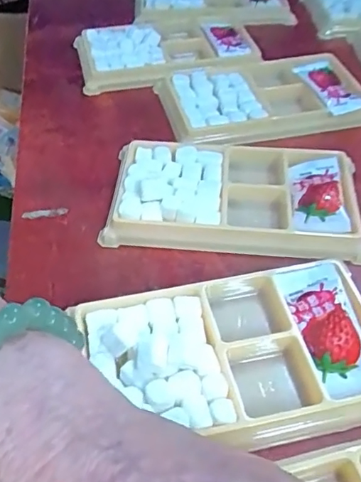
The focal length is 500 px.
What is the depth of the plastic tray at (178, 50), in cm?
38.7
